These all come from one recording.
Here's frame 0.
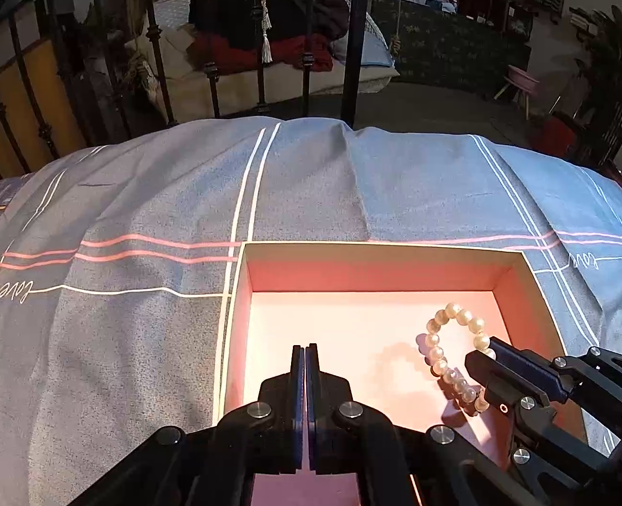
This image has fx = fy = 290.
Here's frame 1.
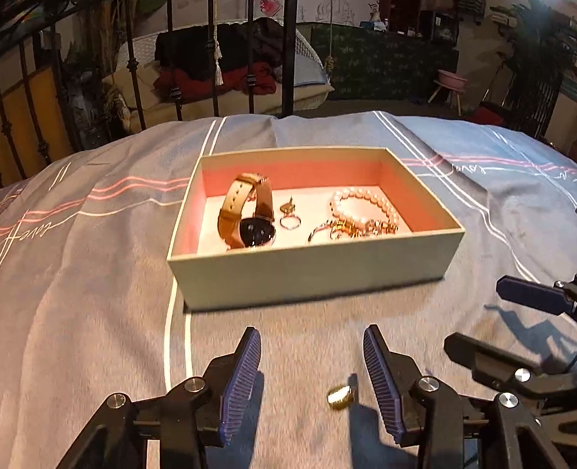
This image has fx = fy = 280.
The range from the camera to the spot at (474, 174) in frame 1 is 13 inches.
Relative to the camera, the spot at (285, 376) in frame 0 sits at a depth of 4 inches.
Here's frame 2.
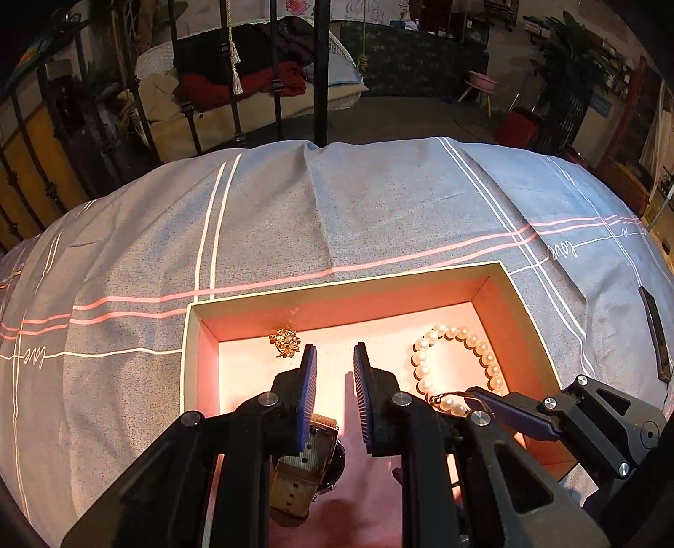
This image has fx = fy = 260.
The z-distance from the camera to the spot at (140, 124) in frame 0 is 43 inches.
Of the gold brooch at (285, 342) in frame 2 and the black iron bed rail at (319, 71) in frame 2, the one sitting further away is the black iron bed rail.
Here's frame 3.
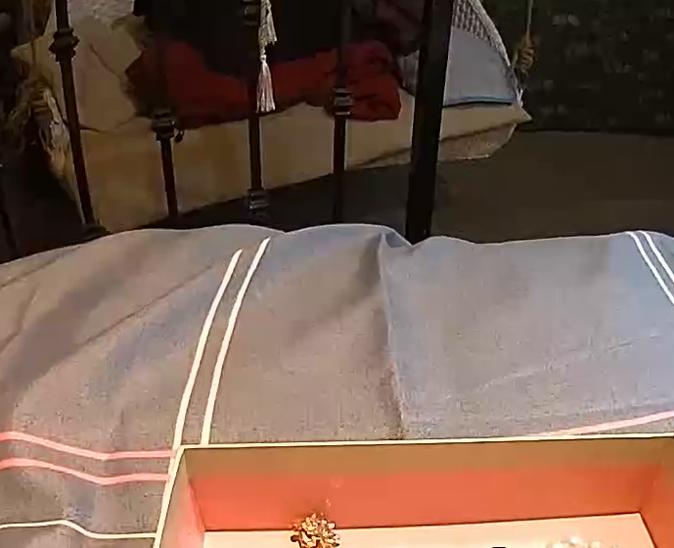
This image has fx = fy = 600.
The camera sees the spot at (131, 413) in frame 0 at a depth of 5 inches.
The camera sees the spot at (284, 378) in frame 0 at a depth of 4 inches.
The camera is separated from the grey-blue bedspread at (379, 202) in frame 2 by 9 inches.
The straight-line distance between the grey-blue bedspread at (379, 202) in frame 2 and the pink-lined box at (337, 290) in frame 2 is 5 inches.
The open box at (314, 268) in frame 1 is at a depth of 7 inches.
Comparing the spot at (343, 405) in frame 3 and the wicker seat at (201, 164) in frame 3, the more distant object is the wicker seat at (201, 164) in frame 3.
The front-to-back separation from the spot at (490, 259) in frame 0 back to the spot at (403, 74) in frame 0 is 68 inches.
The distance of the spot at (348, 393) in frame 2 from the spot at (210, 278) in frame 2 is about 5 inches.
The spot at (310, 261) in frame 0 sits 7 inches from the camera.
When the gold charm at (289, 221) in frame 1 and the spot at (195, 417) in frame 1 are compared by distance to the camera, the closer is the spot at (195, 417) in frame 1.
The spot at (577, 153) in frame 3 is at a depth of 84 inches.
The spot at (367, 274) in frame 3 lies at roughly 15 inches from the camera.
